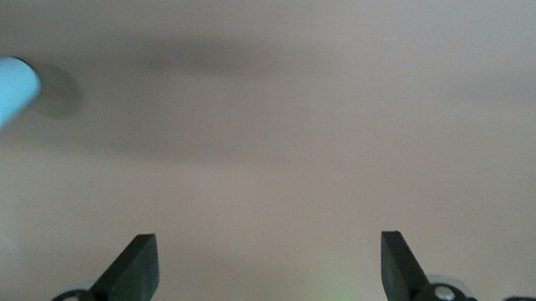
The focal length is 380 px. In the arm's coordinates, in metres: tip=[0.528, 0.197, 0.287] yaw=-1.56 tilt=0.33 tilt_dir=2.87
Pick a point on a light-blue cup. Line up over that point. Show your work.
Light-blue cup: at (9, 82)
Spot straight below the gripper: (308, 39)
Gap right in the picture: about -0.335 m
Gap up in the picture: about -0.037 m
Picture right, in the arm's axes = (cos(yaw), sin(yaw)) = (cos(-1.56), sin(-1.56)) = (0.011, -1.000)
Picture up, in the arm's axes = (-sin(yaw), cos(yaw)) = (1.000, 0.011)
Move = gap right * picture right + gap up * picture up = -0.335 * (0.011, -1.000) + (-0.037) * (1.000, 0.011) = (-0.041, 0.335) m
New position = tip + move = (0.528, 0.197) + (-0.041, 0.335) = (0.487, 0.532) m
Distance to move = sqrt((-0.041)^2 + 0.335^2) = 0.337 m
Lined up before moving (within 0.02 m)? 0.337 >= 0.02, so no
